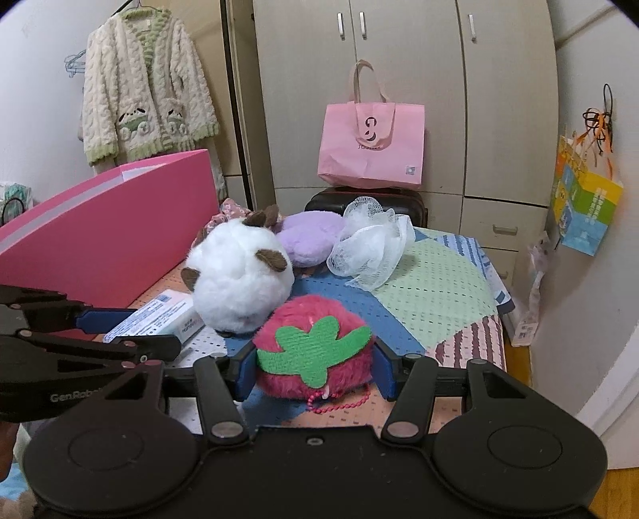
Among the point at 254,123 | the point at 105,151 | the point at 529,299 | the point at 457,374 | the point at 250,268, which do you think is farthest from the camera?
the point at 254,123

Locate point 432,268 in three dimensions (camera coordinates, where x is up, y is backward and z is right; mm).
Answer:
(9, -264, 111)

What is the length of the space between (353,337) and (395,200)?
756 mm

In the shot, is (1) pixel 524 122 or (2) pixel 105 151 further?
(2) pixel 105 151

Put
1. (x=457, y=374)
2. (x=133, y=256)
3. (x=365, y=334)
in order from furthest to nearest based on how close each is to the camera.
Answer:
(x=133, y=256) > (x=365, y=334) > (x=457, y=374)

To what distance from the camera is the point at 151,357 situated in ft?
0.497

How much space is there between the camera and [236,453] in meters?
0.049

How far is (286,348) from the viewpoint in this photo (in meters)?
0.128

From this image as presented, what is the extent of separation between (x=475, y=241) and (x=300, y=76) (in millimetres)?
860

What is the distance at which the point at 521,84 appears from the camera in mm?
614

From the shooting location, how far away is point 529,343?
0.895 metres

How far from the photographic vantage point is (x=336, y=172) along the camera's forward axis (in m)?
0.847

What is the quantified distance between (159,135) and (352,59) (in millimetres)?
714

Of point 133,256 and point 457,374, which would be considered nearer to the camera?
point 457,374

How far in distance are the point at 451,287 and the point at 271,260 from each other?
0.153 metres

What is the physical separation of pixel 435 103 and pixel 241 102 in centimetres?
76.6

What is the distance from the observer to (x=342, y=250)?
250 mm

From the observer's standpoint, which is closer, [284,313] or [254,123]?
[284,313]

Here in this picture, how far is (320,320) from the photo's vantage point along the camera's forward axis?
0.134 m

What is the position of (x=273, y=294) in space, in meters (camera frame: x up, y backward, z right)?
(-0.011, -0.190, -0.025)

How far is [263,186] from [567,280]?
125.3 cm

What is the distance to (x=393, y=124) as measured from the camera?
76.4cm

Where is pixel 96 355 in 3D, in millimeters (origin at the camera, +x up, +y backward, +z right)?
(-38, -112, -105)
